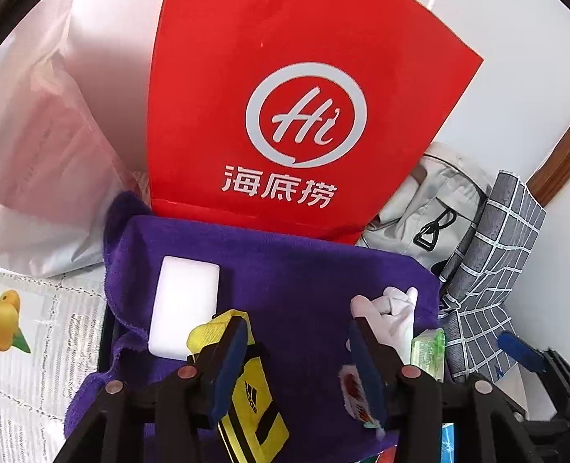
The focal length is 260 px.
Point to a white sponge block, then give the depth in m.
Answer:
(184,304), 0.174 m

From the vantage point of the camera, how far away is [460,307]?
0.880 feet

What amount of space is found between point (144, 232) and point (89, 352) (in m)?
0.119

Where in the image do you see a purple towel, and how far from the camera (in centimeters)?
(294,275), 26.1 centimeters

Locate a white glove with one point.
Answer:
(390, 314)

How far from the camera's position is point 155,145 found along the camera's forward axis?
0.557 feet

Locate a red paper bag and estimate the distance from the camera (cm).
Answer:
(303, 105), 15.7 cm

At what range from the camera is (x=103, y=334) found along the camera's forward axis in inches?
5.45

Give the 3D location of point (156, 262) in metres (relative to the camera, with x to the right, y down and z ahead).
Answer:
(-0.117, 0.026, 0.212)

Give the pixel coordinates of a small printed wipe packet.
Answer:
[355, 397]

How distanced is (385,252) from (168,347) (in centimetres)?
25.2

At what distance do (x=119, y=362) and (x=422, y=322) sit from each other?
292 millimetres

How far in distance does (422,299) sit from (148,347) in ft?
0.932

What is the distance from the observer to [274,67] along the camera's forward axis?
0.136 meters

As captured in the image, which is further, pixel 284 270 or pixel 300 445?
pixel 284 270

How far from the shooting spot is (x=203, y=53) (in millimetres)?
123

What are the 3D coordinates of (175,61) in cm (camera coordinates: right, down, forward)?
(-6.9, -10.8, 12.4)

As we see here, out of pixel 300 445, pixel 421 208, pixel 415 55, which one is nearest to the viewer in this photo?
pixel 415 55

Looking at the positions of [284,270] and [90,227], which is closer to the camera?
[90,227]

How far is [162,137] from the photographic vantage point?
0.542 ft

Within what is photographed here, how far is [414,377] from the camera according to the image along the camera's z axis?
2.54 inches

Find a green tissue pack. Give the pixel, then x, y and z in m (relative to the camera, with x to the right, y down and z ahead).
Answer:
[427,349], at (0.128, 0.103, 0.185)

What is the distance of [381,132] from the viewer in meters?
0.178
